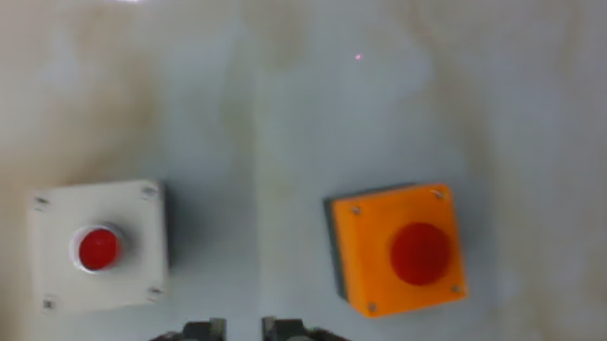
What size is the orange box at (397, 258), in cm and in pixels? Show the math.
Real span ≈ 8.1 cm
Edges: (386, 189), (406, 310)
Apparent span = √((406 - 386)² + (310 - 189)²) = 123 px
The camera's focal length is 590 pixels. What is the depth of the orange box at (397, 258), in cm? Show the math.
Depth = focal length · real span / apparent span = 590 · 8.1 / 123 = 38.9 cm
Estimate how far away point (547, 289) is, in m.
0.467
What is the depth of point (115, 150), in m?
0.421
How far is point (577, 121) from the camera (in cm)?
47.3
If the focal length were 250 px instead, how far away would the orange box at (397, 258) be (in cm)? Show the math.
Depth = focal length · real span / apparent span = 250 · 8.1 / 123 = 16.5 cm
